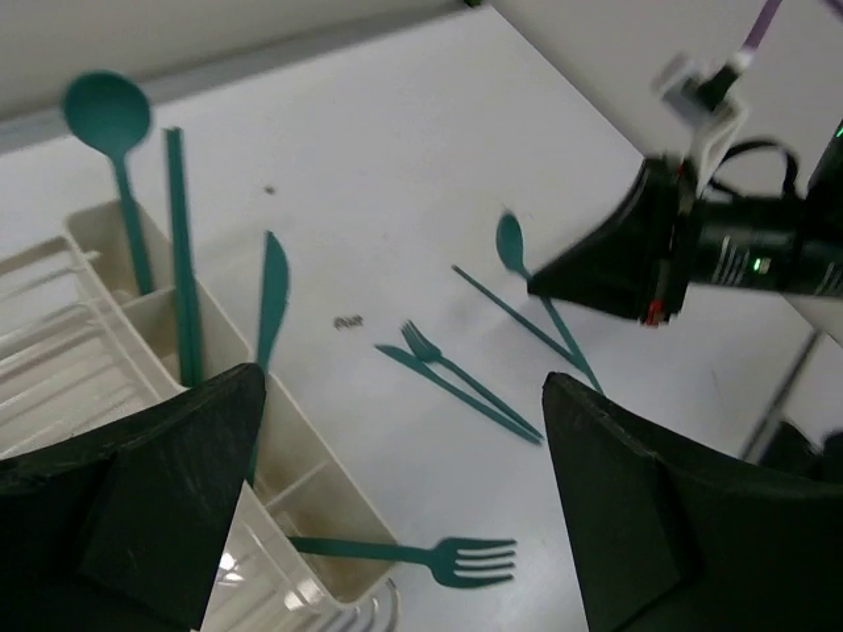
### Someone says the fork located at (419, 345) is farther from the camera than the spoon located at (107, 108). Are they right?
yes

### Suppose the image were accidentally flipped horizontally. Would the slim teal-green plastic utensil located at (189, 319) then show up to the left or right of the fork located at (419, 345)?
right

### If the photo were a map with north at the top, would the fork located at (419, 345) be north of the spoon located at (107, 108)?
no

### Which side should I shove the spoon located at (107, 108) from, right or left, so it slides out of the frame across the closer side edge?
right

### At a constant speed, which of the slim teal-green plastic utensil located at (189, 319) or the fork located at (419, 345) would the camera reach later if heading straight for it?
the fork

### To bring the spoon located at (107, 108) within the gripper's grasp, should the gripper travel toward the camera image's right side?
no

